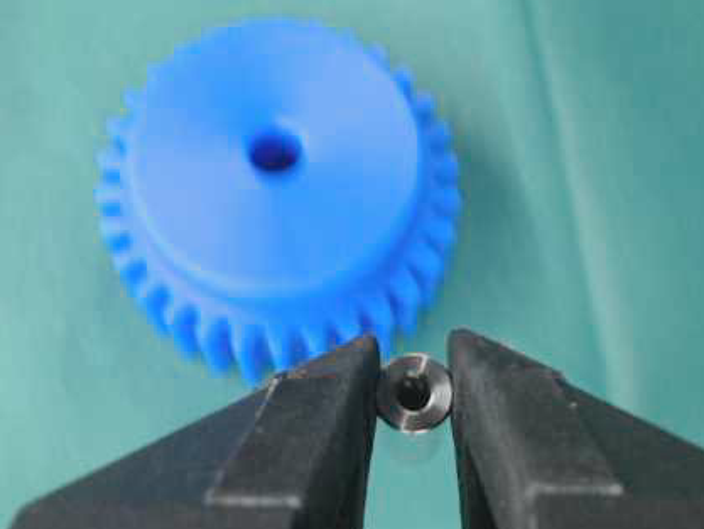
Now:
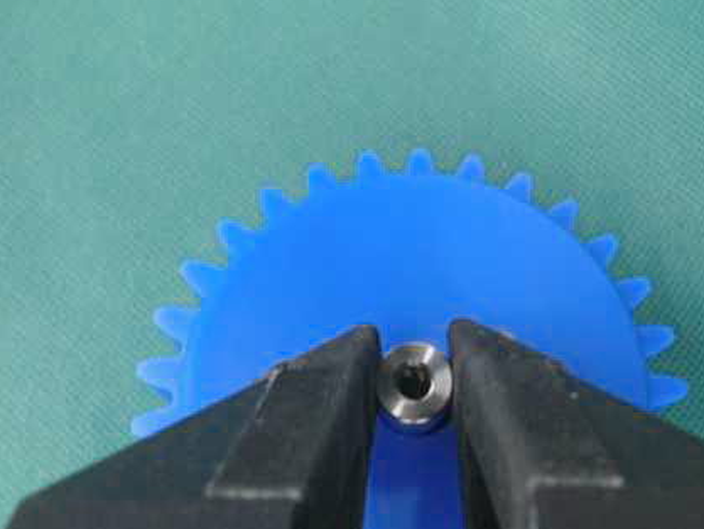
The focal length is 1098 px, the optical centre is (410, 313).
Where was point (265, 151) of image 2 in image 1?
[178, 1]
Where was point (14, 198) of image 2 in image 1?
[6, 37]
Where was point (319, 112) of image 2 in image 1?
out of view
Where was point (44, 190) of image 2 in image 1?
[27, 31]
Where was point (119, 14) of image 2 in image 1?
out of view
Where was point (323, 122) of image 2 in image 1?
out of view
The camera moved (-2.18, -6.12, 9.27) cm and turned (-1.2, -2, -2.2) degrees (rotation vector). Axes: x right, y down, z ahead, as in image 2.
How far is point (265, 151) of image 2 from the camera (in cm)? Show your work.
Match in image 1: (178, 1)
Lens distortion: small
Corrected for the turn = (178, 1) rotated by (1.2, 2, 2.2) degrees = (229, -30)
Disparity in y = -30 − 151 = -181 px
Pixels from centre = -30 − 313 = -343 px
Depth = (focal length × move down − pixels from centre × move ahead) / disparity = (1098 × (-6.12) − (-343) × 9.27) / (-181) = (-6719.76 − (-3179.61)) / (-181) = -3540.15 / (-181) = 19.6 cm
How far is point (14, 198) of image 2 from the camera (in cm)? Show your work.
Match in image 1: (6, 37)
Lens distortion: small
Corrected for the turn = (6, 37) rotated by (1.2, 2, 2.2) degrees = (58, 1)
Disparity in y = 1 − 198 = -197 px
Pixels from centre = 1 − 313 = -312 px
Depth = (focal length × move down − pixels from centre × move ahead) / disparity = (1098 × (-6.12) − (-312) × 9.27) / (-197) = (-6719.76 − (-2892.24)) / (-197) = -3827.52 / (-197) = 19.4 cm
